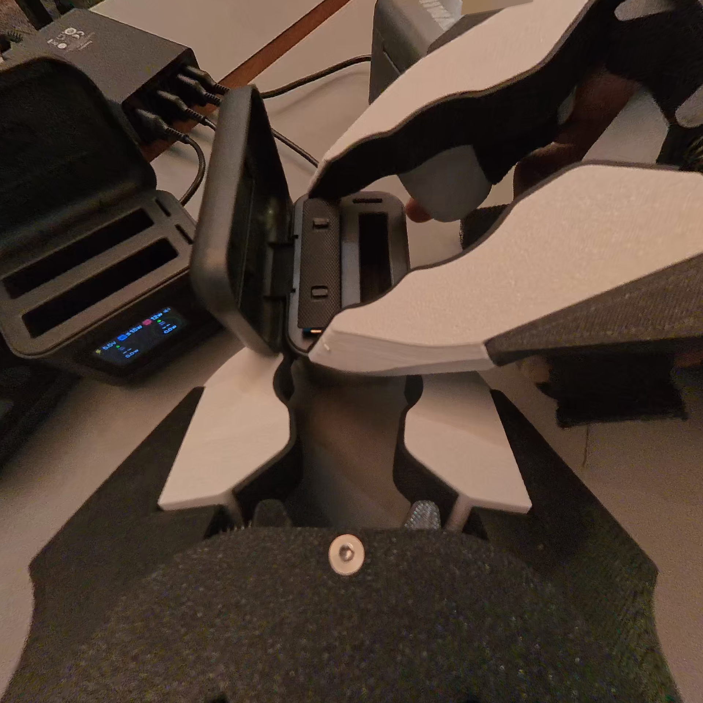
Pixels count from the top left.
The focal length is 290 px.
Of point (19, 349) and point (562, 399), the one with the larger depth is point (19, 349).
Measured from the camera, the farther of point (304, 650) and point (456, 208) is point (456, 208).
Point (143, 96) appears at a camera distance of 0.188 m.
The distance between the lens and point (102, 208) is 0.124 m.
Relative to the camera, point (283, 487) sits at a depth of 0.072 m.
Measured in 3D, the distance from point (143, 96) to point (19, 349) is 0.185 m.
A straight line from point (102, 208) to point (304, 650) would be 0.164 m long.
